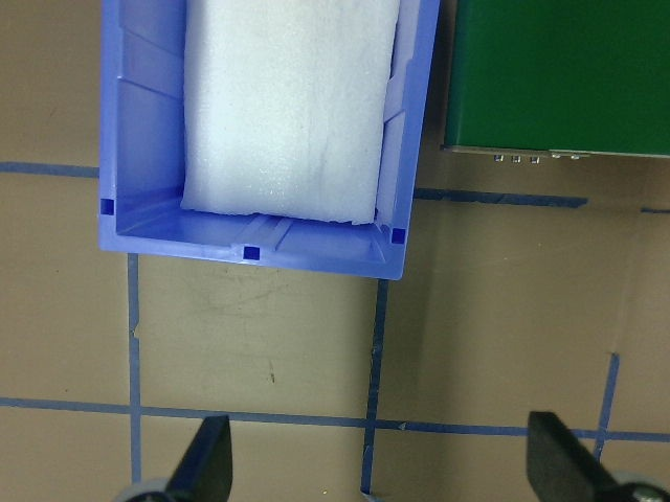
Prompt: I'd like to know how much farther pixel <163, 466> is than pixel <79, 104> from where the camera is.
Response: 7.4 centimetres.

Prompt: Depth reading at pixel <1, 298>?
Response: 46.6 centimetres.

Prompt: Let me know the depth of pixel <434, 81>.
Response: 42.7 centimetres.

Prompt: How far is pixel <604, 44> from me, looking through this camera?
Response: 35.8 centimetres.

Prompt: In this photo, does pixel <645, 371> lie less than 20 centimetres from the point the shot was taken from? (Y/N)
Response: N.

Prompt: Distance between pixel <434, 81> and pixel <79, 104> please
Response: 31.6 centimetres.

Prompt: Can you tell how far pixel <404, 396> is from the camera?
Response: 49.1 centimetres.

